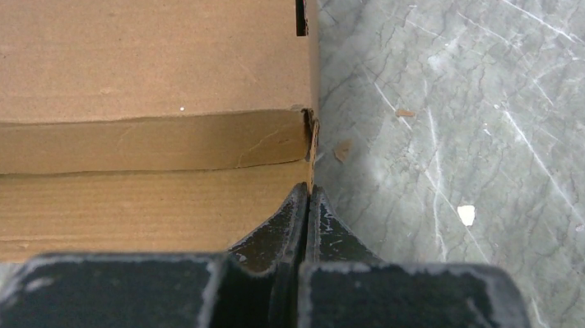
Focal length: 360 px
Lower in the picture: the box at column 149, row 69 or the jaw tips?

The jaw tips.

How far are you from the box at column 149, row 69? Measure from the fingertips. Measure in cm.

Approximately 7.9 centimeters.

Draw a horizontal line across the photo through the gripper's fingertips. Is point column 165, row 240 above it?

No.

